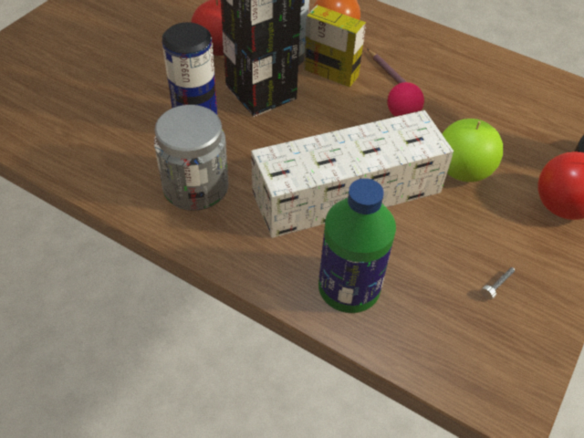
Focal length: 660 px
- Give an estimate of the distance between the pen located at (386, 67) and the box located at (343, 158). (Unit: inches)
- 9.8 inches
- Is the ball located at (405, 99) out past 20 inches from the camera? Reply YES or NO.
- YES
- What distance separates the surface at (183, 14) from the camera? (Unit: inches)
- 37.9 inches
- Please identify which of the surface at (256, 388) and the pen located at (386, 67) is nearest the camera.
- The pen located at (386, 67)
